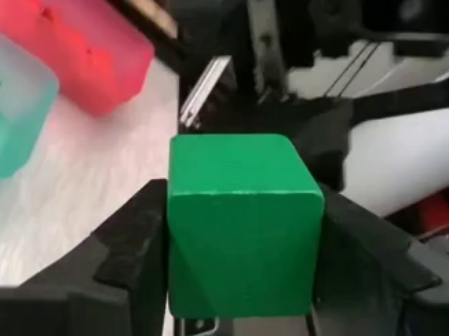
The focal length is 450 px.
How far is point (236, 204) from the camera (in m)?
0.081
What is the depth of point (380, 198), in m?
3.212
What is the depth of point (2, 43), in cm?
39.7
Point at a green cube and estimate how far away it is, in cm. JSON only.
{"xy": [244, 223], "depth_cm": 8.3}
